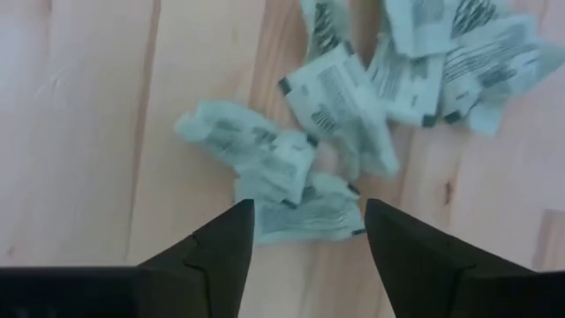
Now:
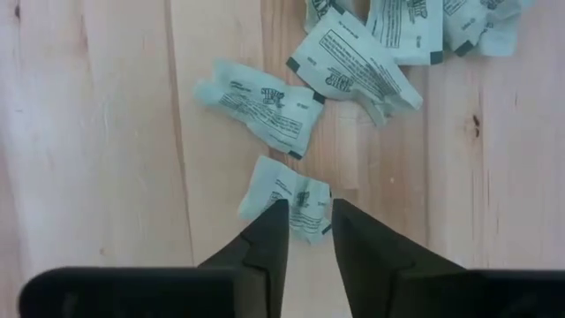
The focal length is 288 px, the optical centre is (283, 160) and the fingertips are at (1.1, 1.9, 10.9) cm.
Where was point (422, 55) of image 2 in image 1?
[414, 114]
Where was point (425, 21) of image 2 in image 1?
[424, 83]
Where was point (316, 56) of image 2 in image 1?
[311, 87]
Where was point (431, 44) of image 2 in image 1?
[424, 106]
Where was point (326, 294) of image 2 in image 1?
out of view
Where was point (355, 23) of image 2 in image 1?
[357, 67]
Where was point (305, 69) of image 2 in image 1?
[296, 96]
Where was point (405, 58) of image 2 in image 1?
[398, 114]
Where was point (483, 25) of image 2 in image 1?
[474, 99]
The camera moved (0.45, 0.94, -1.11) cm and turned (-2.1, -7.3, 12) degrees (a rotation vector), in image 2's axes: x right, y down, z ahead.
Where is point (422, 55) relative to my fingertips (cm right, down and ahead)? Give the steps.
Match in image 1: (414, 114)
Lens distortion: small
With the camera's turn undone = (414, 114) rotated by (2.1, 7.3, -12) degrees = (447, 67)
Shift in x = 447 - 422 = 25 px
Pixels from centre = 447 - 283 = 164 px
Depth = (focal length * move right - pixels from centre * move ahead) / shift = (288 * 0.45 - 164 * (-1.11)) / 25 = (129.6 - (-182.04)) / 25 = 311.64 / 25 = 12.5 cm
Right of the camera = (x - centre x) * depth / focal length = (422 - 283) * 12.5 / 288 = 6.0 cm
Down from the camera = (y - centre y) * depth / focal length = (55 - 160) * 12.5 / 288 = -4.6 cm
From the fingertips = (right, down, depth) - fingertips = (6.0, -4.6, 12.5) - (1.1, 1.9, 10.9) = (4.9, -6.5, 1.6) cm
Between the fingers? no
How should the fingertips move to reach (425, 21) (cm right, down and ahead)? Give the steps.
Match in image 1: (424, 83)
Lens distortion: small
With the camera's turn undone = (424, 83) rotated by (2.1, 7.3, -12) degrees = (452, 31)
Shift in x = 452 - 425 = 27 px
Pixels from centre = 452 - 283 = 169 px
Depth = (focal length * move right - pixels from centre * move ahead) / shift = (288 * 0.45 - 169 * (-1.11)) / 27 = (129.6 - (-187.59)) / 27 = 317.19 / 27 = 11.7 cm
Right of the camera = (x - centre x) * depth / focal length = (425 - 283) * 11.7 / 288 = 5.8 cm
Down from the camera = (y - centre y) * depth / focal length = (21 - 160) * 11.7 / 288 = -5.6 cm
From the fingertips = (right, down, depth) - fingertips = (5.8, -5.6, 11.7) - (1.1, 1.9, 10.9) = (4.7, -7.5, 0.8) cm
Between the fingers? no
